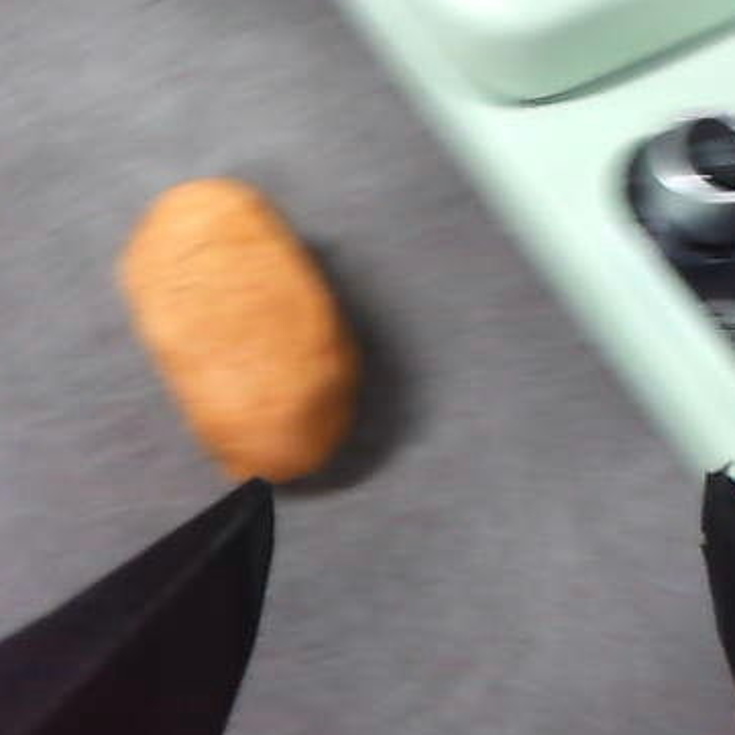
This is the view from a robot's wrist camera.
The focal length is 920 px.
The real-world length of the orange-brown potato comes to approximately 9.4 centimeters.
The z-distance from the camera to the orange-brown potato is 24.9 centimeters.
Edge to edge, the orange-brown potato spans 5.2 centimeters.
